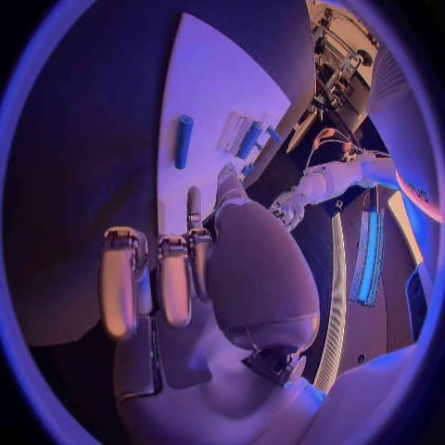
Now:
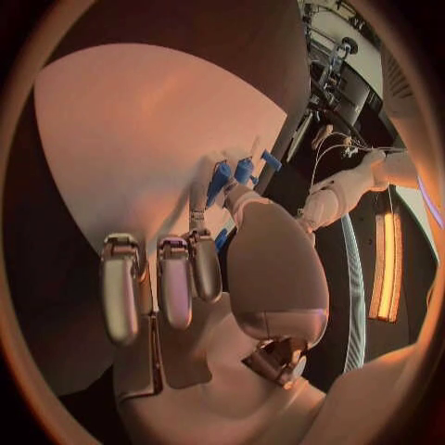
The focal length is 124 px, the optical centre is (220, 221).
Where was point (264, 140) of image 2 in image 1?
[271, 116]
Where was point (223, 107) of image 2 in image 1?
[249, 82]
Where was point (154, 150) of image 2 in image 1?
[212, 91]
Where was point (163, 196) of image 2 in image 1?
[205, 124]
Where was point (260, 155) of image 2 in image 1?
[266, 128]
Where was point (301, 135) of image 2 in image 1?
[303, 131]
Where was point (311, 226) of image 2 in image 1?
[301, 201]
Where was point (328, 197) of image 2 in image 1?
[319, 179]
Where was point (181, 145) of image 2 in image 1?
[224, 95]
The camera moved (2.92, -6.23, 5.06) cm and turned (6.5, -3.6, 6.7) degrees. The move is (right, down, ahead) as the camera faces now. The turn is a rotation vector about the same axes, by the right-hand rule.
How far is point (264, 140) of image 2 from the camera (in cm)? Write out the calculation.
Same point in image 1: (271, 116)
Lens distortion: too large to triangulate
Depth ≈ 21.4 cm
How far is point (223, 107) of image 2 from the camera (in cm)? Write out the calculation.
Same point in image 1: (249, 82)
Lens distortion: too large to triangulate
Depth ≈ 9.4 cm
